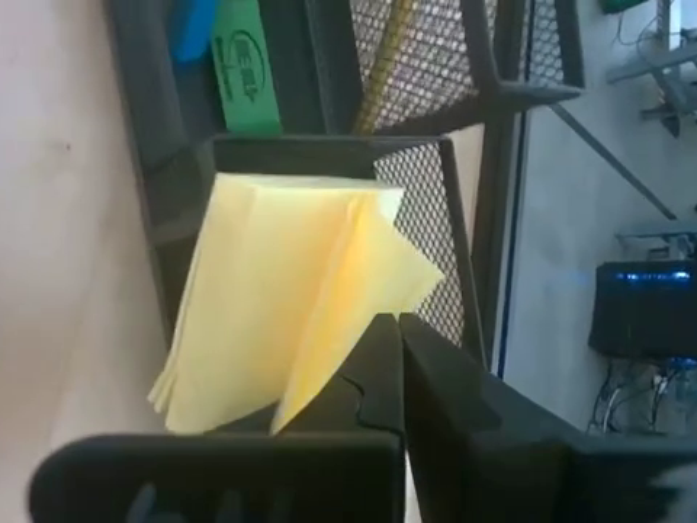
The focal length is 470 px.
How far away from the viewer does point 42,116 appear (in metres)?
0.135

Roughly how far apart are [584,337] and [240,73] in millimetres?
2401

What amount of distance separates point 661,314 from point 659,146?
1.611 meters

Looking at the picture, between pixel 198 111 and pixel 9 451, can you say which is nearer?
pixel 9 451

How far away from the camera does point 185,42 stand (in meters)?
0.145

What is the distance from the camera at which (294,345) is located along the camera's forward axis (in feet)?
0.439

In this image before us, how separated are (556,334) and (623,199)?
3.583ft

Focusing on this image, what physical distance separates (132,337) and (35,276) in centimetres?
3.3

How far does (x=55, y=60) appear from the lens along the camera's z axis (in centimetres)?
13.8

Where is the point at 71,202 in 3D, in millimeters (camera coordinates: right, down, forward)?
(-83, -18, 139)

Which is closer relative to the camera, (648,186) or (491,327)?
(491,327)

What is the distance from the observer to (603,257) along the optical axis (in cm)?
241.4

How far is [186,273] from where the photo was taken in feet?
0.497

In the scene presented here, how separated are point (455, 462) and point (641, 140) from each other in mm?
3449

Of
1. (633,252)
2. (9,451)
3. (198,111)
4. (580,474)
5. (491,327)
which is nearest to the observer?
(580,474)

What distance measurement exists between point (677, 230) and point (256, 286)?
2.859m

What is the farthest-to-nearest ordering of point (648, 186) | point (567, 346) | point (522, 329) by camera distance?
point (648, 186) > point (567, 346) > point (522, 329)

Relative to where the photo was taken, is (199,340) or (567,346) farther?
(567,346)

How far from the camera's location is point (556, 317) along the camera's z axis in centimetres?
205.7

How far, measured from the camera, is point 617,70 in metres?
2.732

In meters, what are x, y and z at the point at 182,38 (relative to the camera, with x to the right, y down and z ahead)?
(-0.052, -0.069, 0.145)

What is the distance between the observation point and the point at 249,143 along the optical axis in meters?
0.125

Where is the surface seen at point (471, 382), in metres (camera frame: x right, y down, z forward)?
(0.018, 0.018, 0.070)
